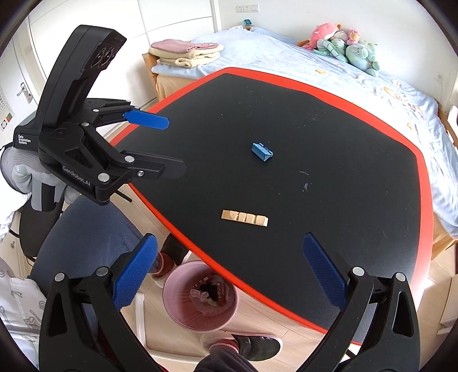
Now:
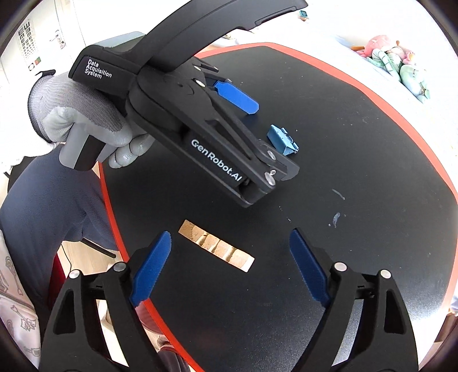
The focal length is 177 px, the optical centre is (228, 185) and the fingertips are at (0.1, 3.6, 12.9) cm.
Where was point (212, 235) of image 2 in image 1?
[242, 212]
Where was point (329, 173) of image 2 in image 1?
[295, 162]
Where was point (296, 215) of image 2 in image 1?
[282, 190]
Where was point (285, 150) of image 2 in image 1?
[265, 157]
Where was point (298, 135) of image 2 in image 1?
[270, 144]
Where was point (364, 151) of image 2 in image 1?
[317, 141]
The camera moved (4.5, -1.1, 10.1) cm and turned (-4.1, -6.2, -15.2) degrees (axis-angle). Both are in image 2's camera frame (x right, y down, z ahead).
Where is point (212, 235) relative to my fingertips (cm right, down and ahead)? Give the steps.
Match in image 1: (242, 212)
Lens distortion: small
Without the rotation = (242, 212) rotated by (4.1, 6.2, 15.2) degrees = (255, 205)
Shift in x = 255 - 212 = 43 px
Pixels from centre = 255 - 228 = 27 px
Depth = (focal length × move right - pixels from centre × move ahead) / shift = (177 × 4.5 - 27 × 10.1) / 43 = (796.5 - 272.7) / 43 = 523.8 / 43 = 12.2 cm
Right of the camera ≈ -1.1 cm
Down from the camera ≈ 3.6 cm
From the fingertips = (right, down, depth) - fingertips = (-1.1, 3.6, 12.2) - (0.1, 3.6, 12.9) = (-1.2, 0.0, -0.7) cm
If I closed now, would that point be between the fingertips? yes
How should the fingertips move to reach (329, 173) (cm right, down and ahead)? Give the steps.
Match in image 1: (295, 162)
Lens distortion: too large to triangulate
Depth ≈ 15.3 cm
Right of the camera ≈ 9.9 cm
Down from the camera ≈ -1.2 cm
From the fingertips = (right, down, depth) - fingertips = (9.9, -1.2, 15.3) - (0.1, 3.6, 12.9) = (9.8, -4.8, 2.4) cm
If I closed now, would that point be between the fingertips? no
